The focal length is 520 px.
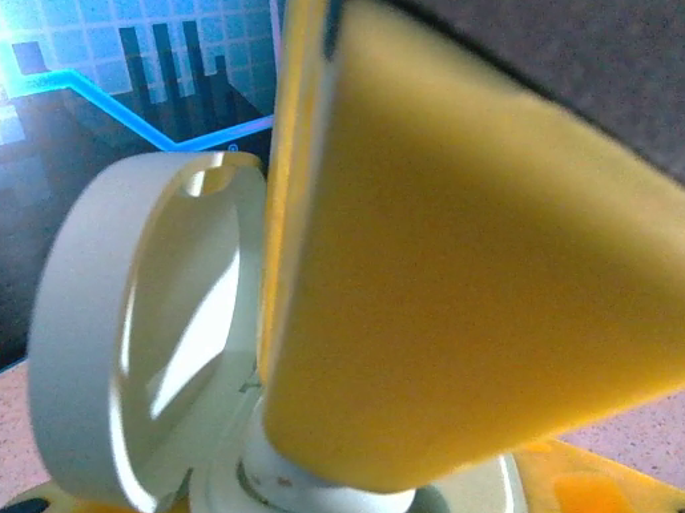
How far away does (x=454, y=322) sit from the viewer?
33mm

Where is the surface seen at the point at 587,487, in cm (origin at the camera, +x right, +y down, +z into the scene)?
(3.5, 3.3, 7.2)

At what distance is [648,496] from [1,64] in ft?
1.931

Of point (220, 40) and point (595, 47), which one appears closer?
point (595, 47)

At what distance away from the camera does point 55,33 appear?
51.5 cm

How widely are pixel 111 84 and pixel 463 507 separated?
61.6 cm

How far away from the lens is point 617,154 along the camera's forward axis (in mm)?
26

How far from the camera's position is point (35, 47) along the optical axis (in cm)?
50.4

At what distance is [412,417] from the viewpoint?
4.0 centimetres

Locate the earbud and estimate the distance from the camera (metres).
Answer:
(325, 499), 0.057 metres

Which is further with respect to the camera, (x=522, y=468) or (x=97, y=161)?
(x=97, y=161)

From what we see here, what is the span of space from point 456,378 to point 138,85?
2.122ft

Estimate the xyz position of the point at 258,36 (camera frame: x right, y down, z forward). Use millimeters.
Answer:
(-116, -305, 721)

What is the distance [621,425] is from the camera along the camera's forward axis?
1.347ft

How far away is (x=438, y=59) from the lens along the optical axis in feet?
0.081

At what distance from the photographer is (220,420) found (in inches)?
2.92

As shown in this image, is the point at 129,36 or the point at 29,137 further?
the point at 129,36

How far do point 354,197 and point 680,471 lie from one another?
450 mm
